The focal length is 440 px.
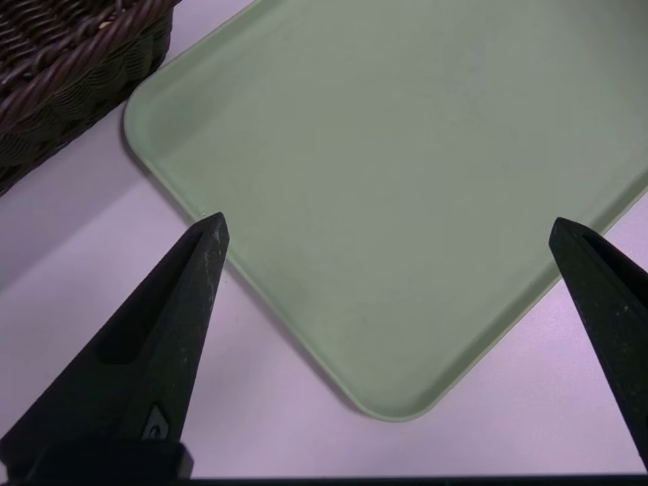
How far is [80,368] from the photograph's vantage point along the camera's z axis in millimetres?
75

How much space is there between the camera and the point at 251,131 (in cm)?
29.2

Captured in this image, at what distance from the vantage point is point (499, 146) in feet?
0.954

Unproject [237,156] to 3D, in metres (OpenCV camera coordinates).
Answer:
(-0.055, -0.056, 0.289)

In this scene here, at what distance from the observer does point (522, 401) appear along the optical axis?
266mm

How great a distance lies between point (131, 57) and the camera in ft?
0.815

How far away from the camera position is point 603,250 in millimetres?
99

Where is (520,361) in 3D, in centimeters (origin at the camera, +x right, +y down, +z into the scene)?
(12.7, 7.6, 27.0)

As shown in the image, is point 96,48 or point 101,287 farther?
point 101,287

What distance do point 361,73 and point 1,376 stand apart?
0.294 metres

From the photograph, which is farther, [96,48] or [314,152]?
[314,152]

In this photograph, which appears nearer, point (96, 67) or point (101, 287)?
point (96, 67)

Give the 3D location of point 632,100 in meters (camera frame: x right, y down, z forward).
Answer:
(0.223, -0.104, 0.297)

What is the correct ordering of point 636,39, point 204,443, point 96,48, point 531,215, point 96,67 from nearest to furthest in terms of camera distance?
point 96,48 < point 96,67 < point 204,443 < point 531,215 < point 636,39

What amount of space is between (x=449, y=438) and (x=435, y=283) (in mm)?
96

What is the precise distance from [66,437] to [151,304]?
1.18 inches

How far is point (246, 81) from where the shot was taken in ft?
0.976

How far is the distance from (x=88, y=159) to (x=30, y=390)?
0.145 metres

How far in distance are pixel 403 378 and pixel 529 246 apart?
0.394 ft

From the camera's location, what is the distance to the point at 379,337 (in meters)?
0.271

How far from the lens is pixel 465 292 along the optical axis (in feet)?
0.902

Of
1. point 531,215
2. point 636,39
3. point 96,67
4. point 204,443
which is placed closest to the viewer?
point 96,67
